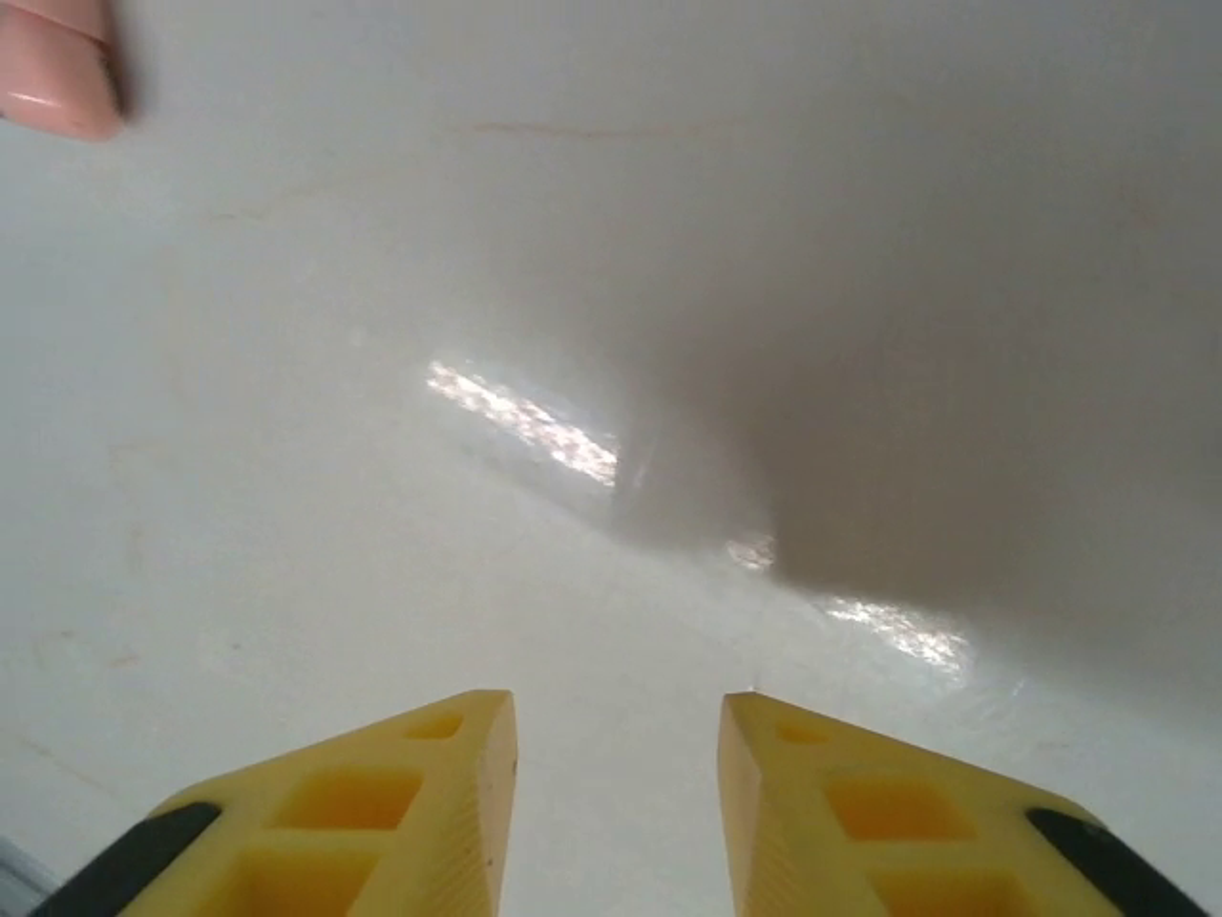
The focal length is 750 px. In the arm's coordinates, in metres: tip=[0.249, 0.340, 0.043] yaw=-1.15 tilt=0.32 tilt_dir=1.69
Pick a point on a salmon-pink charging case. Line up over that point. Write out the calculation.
Salmon-pink charging case: pixel (58, 86)
Where the gripper would land: (667, 618)
Error right in the picture ≈ -0.093 m
Error up in the picture ≈ 0.078 m
Picture right, in the arm's axes = (cos(yaw), sin(yaw)) = (cos(-1.15), sin(-1.15)) = (0.408, -0.913)
Picture up, in the arm's axes = (-sin(yaw), cos(yaw)) = (0.913, 0.408)
Move = error right * picture right + error up * picture up = -0.093 * (0.408, -0.913) + 0.078 * (0.913, 0.408) = (0.033, 0.117) m
Target = tip + move = (0.249, 0.340) + (0.033, 0.117) = (0.282, 0.457) m
Distance to move = sqrt(0.033^2 + 0.117^2) = 0.122 m
Lined up before the move (within 0.02 m)? 0.122 >= 0.02, so no
